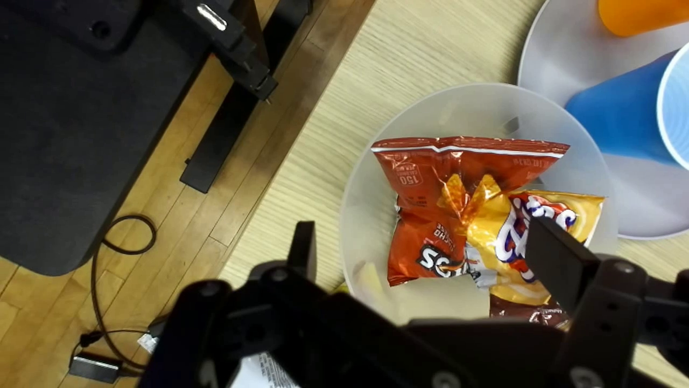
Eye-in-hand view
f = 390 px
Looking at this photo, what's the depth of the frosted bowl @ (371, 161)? Around 0.278 meters.
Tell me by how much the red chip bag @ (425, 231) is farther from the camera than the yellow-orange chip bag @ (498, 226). Around 0.042 meters.
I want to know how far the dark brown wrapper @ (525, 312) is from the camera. Around 0.252 meters.
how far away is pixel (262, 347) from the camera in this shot Around 0.117 meters.
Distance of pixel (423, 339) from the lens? Around 0.089 meters.
